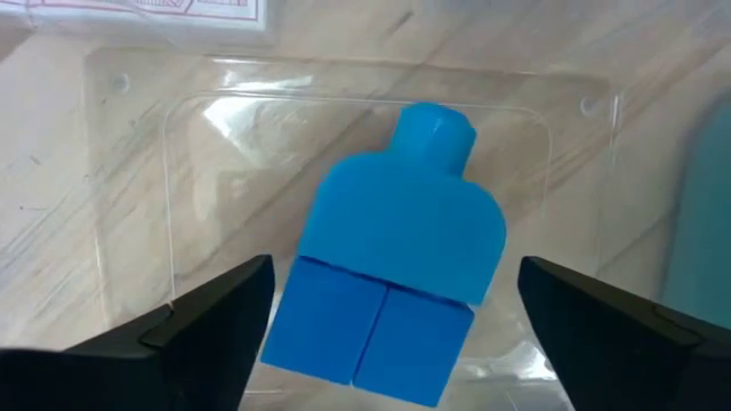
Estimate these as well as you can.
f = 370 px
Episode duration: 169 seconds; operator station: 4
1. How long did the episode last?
The episode lasted 169 seconds.
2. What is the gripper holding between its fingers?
Nothing, the fingers are open.
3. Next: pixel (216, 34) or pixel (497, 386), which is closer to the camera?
pixel (216, 34)
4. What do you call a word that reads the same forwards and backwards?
A word like that is called a palindrome.
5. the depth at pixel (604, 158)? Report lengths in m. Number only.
0.156
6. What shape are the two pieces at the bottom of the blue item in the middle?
They are roughly square blocks sitting side by side.
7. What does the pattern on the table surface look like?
The pale surface has darker streaks running diagonally across it, like wood grain.
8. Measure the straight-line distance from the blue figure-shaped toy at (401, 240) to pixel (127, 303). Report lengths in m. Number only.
0.117
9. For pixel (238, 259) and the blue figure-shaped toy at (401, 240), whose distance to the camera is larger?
pixel (238, 259)
